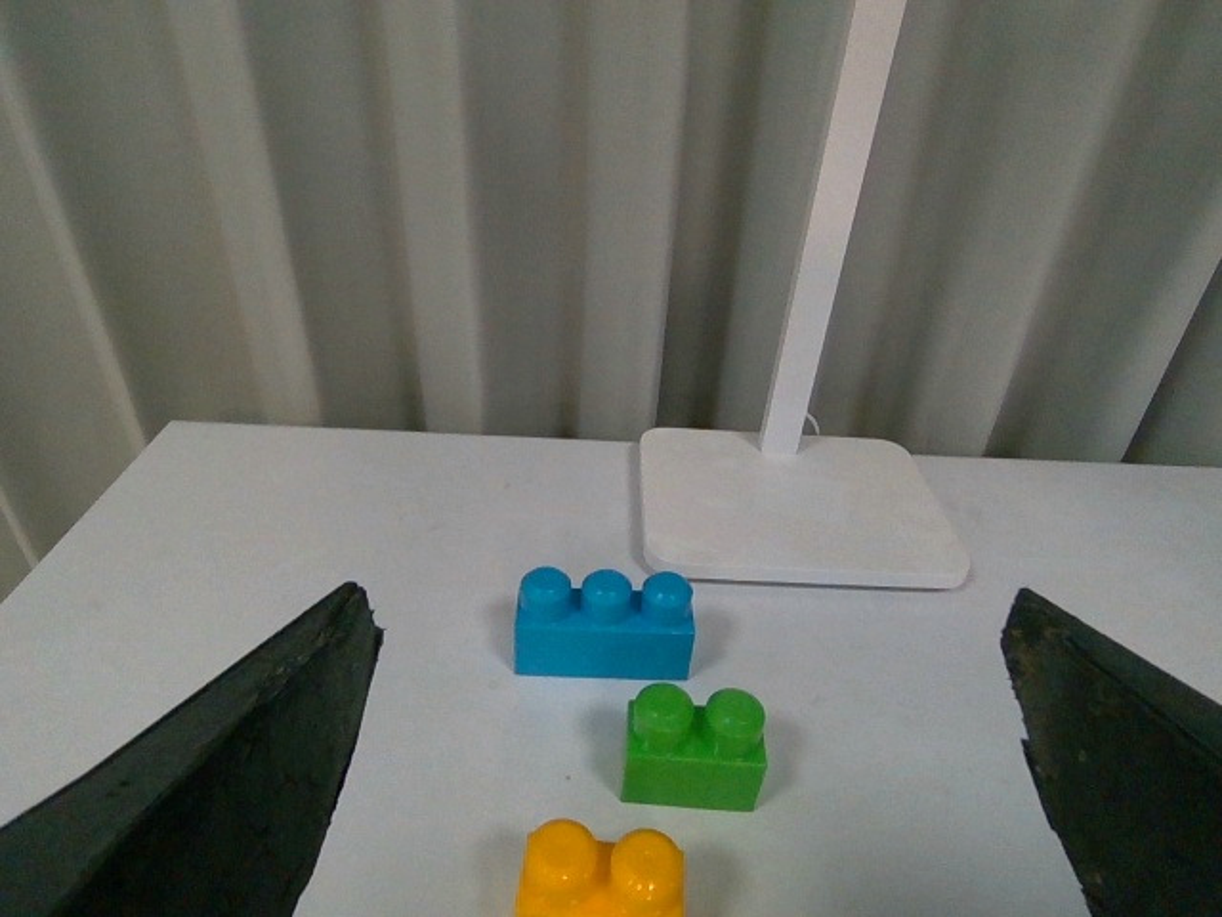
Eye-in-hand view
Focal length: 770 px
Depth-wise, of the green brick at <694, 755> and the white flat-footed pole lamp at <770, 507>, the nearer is the green brick.
